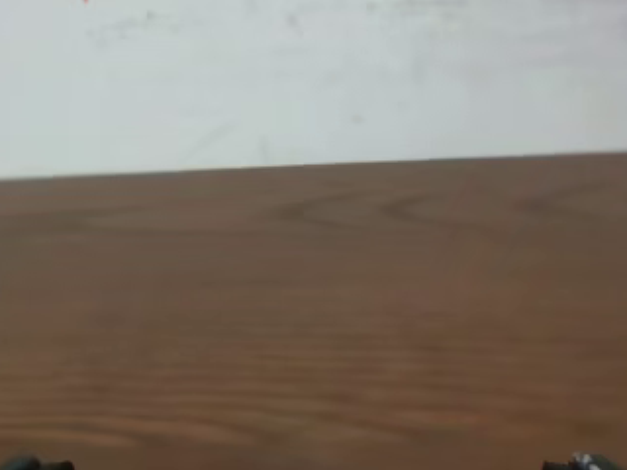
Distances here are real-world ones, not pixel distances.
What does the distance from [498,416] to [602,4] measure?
39.8 cm

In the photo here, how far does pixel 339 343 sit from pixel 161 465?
12.7 centimetres

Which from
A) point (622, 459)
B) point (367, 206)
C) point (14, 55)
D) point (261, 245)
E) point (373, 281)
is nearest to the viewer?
point (622, 459)

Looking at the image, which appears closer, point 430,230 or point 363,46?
point 430,230

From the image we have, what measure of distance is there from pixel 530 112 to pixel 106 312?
414mm

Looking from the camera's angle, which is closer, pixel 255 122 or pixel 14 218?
pixel 14 218

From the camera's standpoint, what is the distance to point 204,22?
0.561 m

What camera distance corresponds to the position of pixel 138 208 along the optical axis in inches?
21.85

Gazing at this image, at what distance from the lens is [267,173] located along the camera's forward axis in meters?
0.608

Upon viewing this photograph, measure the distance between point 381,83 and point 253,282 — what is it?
0.797ft

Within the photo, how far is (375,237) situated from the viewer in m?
0.488

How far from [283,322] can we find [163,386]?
0.282ft

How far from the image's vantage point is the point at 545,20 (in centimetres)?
55.7

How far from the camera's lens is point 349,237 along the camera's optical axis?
49.0cm

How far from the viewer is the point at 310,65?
1.896ft

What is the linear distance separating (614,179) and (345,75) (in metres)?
0.252

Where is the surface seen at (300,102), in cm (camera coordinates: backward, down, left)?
(-59.3, -12.1, 1.2)

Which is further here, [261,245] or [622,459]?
[261,245]

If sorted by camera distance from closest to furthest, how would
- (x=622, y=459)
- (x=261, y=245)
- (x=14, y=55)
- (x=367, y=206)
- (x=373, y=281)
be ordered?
(x=622, y=459) < (x=373, y=281) < (x=261, y=245) < (x=367, y=206) < (x=14, y=55)

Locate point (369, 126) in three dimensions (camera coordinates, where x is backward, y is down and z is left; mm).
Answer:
(-604, -101, -52)

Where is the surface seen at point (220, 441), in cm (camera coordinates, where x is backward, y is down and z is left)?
(-31.7, 10.5, 4.7)

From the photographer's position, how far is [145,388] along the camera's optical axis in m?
0.354

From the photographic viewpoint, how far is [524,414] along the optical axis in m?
0.324
